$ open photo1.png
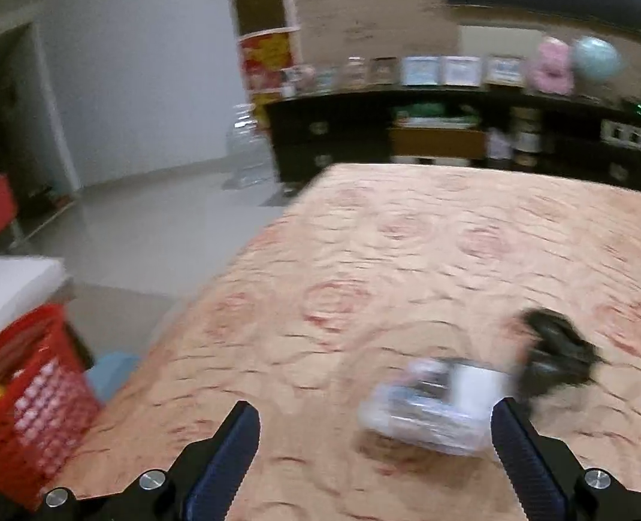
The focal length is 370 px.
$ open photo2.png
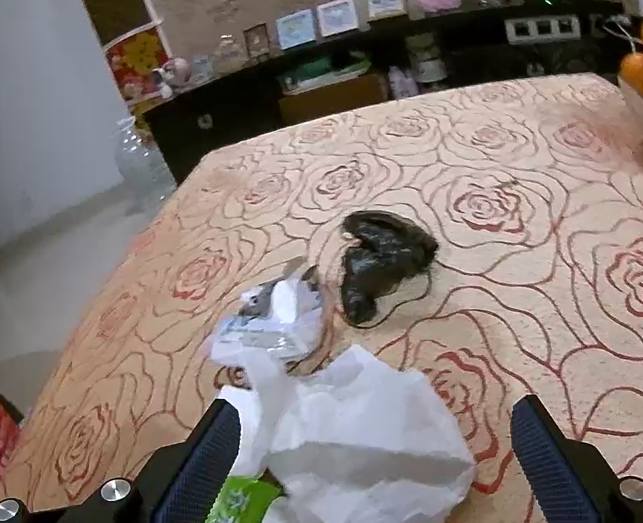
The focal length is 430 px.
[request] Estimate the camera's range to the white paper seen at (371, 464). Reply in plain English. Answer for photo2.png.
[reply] The depth of the white paper seen at (371, 464) is 15.6 cm.
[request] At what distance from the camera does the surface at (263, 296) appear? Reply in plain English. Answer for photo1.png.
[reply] The distance from the camera to the surface at (263, 296) comes out to 35.4 cm.
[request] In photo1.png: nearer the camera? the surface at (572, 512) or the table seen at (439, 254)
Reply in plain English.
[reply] In the depth comparison of the surface at (572, 512) and the table seen at (439, 254), the closer one is the surface at (572, 512).
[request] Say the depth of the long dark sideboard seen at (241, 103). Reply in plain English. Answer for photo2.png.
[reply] The estimated depth of the long dark sideboard seen at (241, 103) from the camera is 140.4 cm.
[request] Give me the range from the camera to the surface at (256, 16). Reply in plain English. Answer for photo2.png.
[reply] The estimated depth of the surface at (256, 16) from the camera is 158.7 cm.
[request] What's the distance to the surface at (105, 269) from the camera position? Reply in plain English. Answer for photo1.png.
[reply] The camera sees the surface at (105, 269) at a depth of 152.9 cm.
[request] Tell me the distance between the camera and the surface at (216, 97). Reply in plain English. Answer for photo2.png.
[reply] The distance from the camera to the surface at (216, 97) comes out to 139.1 cm.
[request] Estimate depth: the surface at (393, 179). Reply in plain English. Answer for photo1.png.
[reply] The depth of the surface at (393, 179) is 55.2 cm.
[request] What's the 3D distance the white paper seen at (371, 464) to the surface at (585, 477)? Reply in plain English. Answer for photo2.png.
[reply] As the crow flies, the white paper seen at (371, 464) to the surface at (585, 477) is 10.4 cm.
